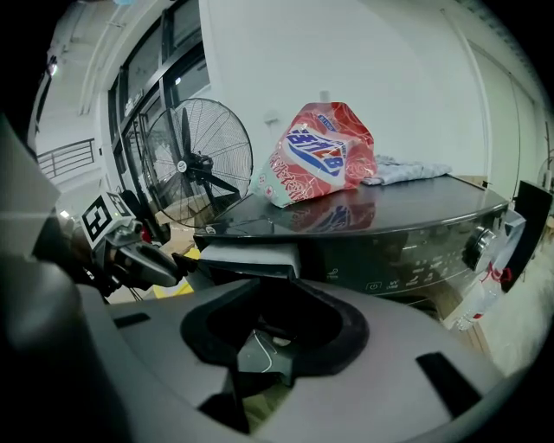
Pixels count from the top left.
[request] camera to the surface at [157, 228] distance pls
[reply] around 2122 millimeters
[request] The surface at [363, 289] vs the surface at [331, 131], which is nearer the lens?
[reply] the surface at [363, 289]
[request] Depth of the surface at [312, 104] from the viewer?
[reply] around 207 millimeters
